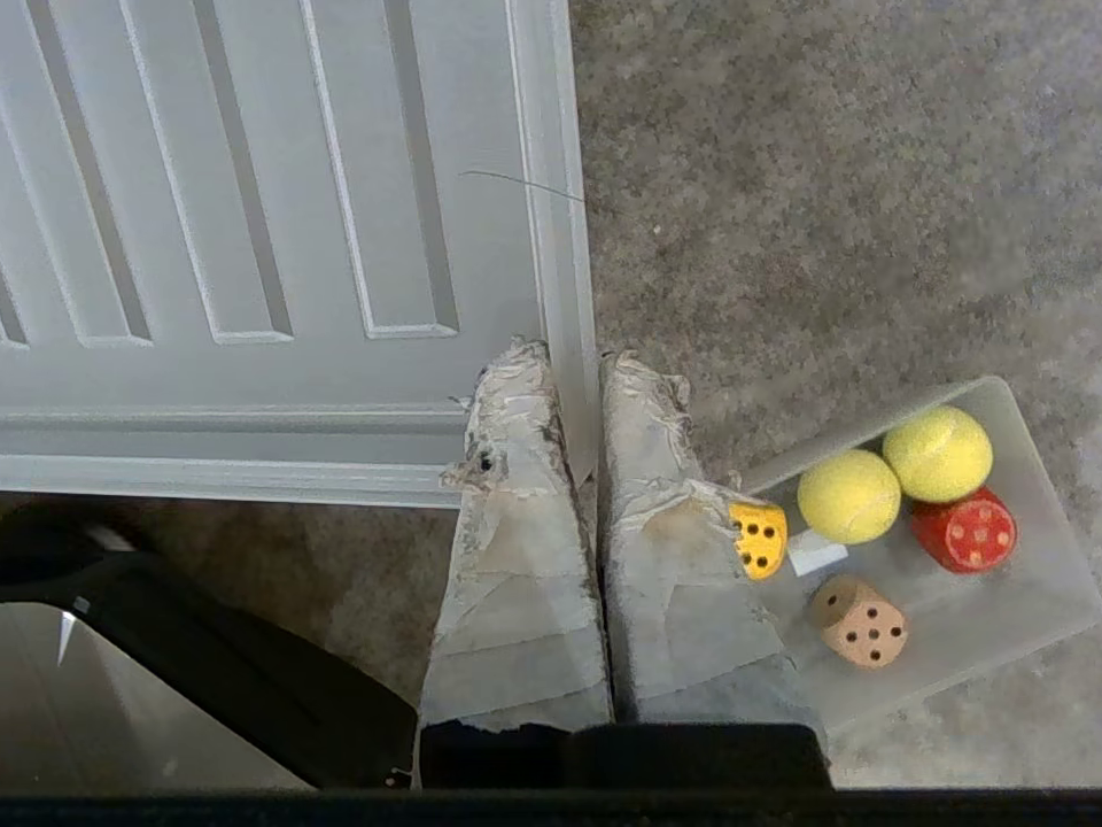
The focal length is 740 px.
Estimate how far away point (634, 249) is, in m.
0.55
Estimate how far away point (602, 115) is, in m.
0.54
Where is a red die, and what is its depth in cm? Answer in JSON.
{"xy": [964, 530], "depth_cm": 50.7}
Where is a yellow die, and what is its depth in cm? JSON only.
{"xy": [761, 524], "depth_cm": 50.9}
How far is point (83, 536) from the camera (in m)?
0.58
